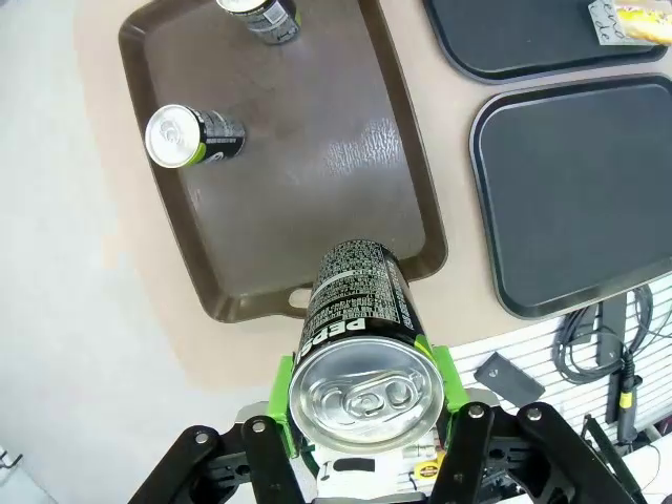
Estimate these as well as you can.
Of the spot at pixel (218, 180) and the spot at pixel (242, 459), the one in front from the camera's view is the spot at pixel (242, 459).
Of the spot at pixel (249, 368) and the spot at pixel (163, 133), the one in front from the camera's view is the spot at pixel (163, 133).
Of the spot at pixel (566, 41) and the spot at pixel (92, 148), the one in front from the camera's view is the spot at pixel (566, 41).
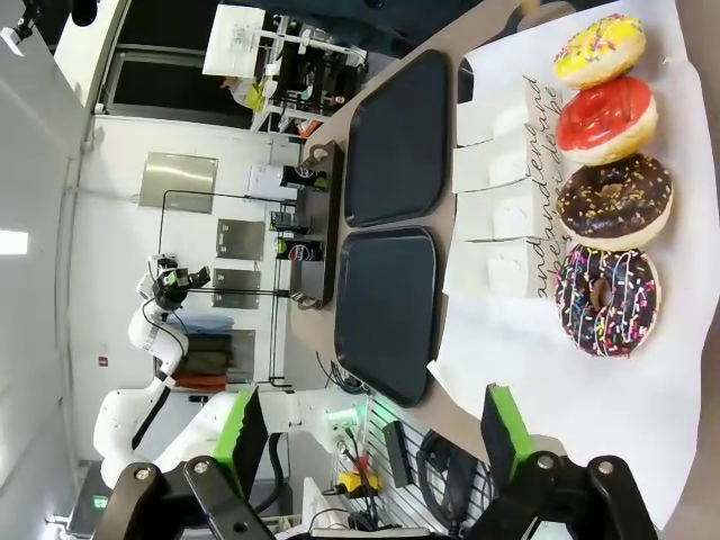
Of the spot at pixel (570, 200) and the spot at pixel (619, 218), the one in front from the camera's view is the spot at pixel (619, 218).
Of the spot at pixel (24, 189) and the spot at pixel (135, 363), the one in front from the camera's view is the spot at pixel (24, 189).
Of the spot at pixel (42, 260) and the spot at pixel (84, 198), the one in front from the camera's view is the spot at pixel (42, 260).
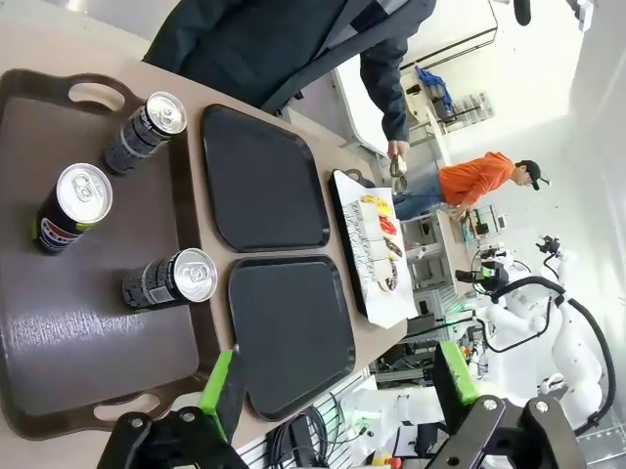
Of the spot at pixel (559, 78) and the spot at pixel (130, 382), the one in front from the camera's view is the spot at pixel (130, 382).
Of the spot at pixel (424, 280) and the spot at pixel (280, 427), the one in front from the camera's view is the spot at pixel (280, 427).
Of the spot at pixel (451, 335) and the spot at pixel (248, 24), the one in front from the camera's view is the spot at pixel (248, 24).
